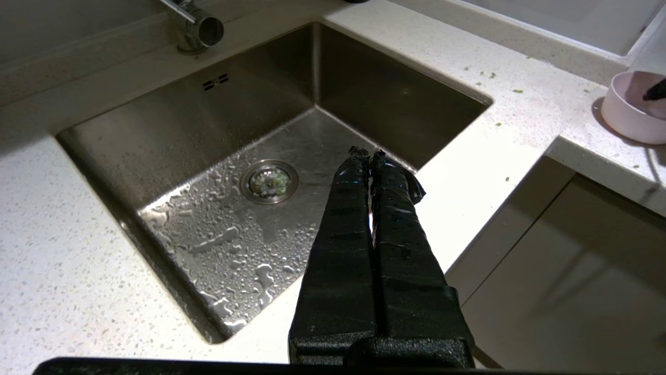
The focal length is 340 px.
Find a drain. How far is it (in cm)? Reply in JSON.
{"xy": [269, 180], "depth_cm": 67.8}
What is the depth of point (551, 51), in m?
0.57
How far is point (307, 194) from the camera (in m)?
0.66
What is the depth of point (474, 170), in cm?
41.9
